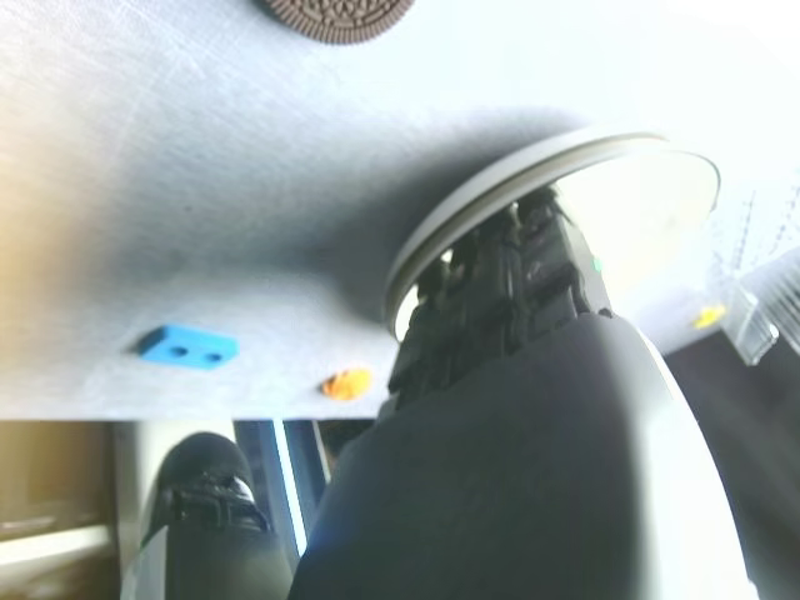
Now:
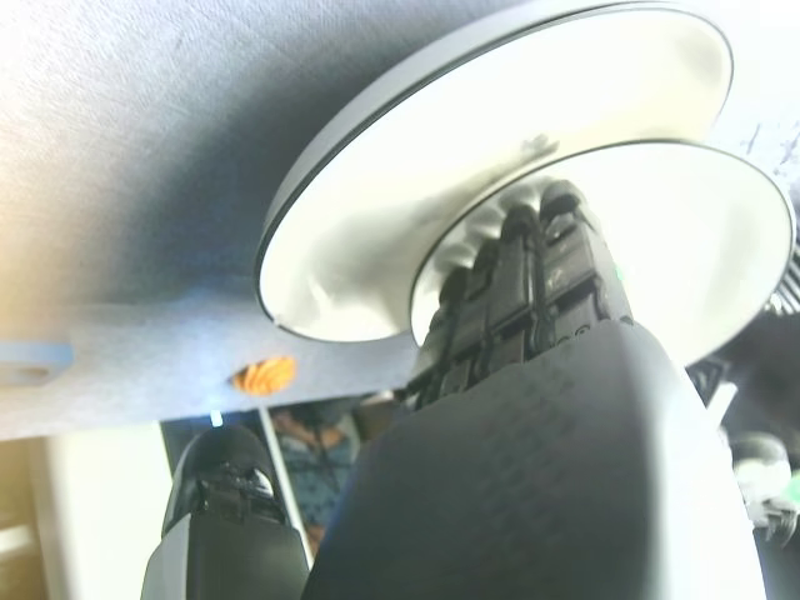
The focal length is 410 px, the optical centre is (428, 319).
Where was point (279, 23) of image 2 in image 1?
[426, 141]
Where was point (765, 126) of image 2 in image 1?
[762, 188]
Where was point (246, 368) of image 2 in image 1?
[335, 375]
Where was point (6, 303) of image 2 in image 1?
[219, 303]
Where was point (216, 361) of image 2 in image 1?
[317, 366]
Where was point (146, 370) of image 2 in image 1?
[271, 368]
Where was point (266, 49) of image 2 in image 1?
[416, 154]
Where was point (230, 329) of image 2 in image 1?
[336, 338]
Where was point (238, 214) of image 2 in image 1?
[371, 250]
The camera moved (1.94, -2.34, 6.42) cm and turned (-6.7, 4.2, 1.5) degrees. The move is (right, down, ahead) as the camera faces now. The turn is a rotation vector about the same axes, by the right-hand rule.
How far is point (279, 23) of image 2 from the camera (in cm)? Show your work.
In image 1: (426, 141)
Lens distortion: small
With the camera's turn undone = (426, 141) rotated by (6.7, -4.2, -1.5) degrees = (389, 80)
Disparity in x = 389 - 279 = 110 px
Pixels from centre = 389 - 428 = -39 px
Depth = (focal length × move right - pixels from centre × move ahead) / disparity = (410 × 1.94 - (-39) × 6.42) / 110 = (795.4 - (-250.38)) / 110 = 1045.78 / 110 = 9.5 cm
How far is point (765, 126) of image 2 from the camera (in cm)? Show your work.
In image 1: (762, 188)
Lens distortion: small
With the camera's turn undone = (762, 188) rotated by (6.7, -4.2, -1.5) degrees = (724, 133)
Disparity in x = 724 - 765 = -41 px
Pixels from centre = 724 - 428 = 296 px
Depth = (focal length × move right - pixels from centre × move ahead) / disparity = (410 × 1.94 - 296 × 6.42) / (-41) = (795.4 - 1900.32) / (-41) = -1104.92 / (-41) = 26.9 cm
